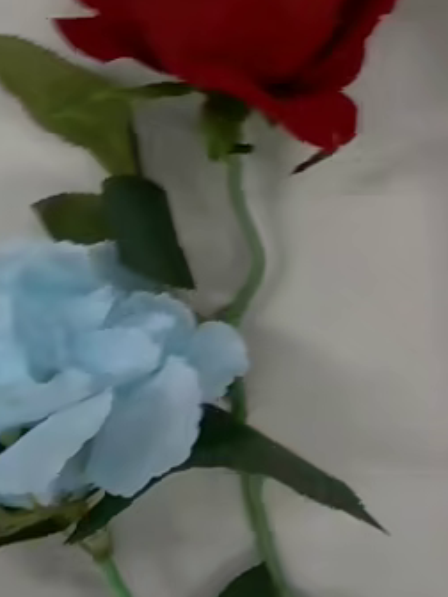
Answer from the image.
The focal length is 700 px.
Estimate, in the real 3D scene, the distance from the spot at (x=425, y=317) to the spot at (x=399, y=315). Give it in cm.
roughly 0.8 cm

Please tell me the depth of the spot at (x=88, y=128) as seen from the camera. Give it in cm.
Somewhere near 23.0 cm.

What's the distance to the spot at (x=425, y=317) from the camera position, in cm?
I'd estimate 23.2 cm.

